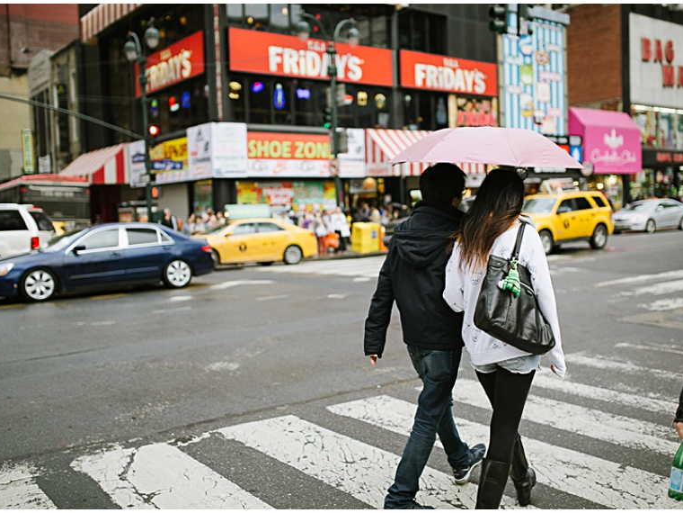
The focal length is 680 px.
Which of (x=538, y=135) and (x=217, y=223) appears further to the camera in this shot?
(x=217, y=223)

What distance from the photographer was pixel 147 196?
2379 centimetres

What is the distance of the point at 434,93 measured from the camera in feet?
107

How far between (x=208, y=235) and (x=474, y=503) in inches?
645

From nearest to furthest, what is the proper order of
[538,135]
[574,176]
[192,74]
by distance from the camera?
[538,135]
[192,74]
[574,176]

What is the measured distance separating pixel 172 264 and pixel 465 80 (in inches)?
906

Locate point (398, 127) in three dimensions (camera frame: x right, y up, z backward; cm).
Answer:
(264, 597, -3124)

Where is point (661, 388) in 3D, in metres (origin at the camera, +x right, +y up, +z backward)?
(2.87, -1.18, -6.00)

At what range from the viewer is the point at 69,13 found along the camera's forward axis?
6225cm

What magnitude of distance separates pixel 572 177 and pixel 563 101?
5.05m

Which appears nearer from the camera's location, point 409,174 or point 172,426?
point 172,426

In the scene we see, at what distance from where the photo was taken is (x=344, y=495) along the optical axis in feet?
12.7

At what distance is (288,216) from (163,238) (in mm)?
12363

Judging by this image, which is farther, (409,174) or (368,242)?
(409,174)

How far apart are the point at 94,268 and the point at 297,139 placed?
52.4 feet

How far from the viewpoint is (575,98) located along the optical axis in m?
44.2

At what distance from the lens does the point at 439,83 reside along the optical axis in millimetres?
32150

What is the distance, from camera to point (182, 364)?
7.33 meters

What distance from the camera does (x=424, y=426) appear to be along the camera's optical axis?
138 inches

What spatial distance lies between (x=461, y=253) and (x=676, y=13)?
4838 centimetres

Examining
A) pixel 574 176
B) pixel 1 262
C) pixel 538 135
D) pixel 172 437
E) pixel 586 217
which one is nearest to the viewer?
pixel 538 135

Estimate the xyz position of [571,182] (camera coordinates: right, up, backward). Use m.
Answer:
(12.37, 3.99, -36.16)

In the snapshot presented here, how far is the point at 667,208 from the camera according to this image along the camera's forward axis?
29424mm
